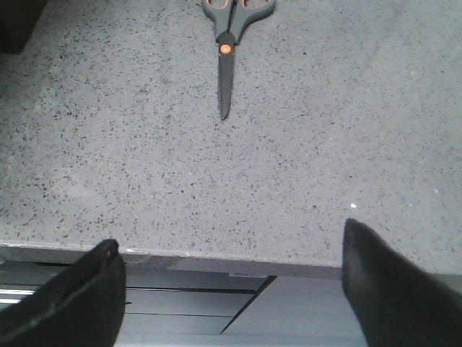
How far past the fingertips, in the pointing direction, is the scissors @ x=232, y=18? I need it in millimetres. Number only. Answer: 305
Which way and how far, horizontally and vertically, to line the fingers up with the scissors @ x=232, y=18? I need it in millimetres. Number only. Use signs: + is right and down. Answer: (-2, -83)
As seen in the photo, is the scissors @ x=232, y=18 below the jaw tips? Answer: no
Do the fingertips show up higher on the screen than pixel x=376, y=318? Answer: yes
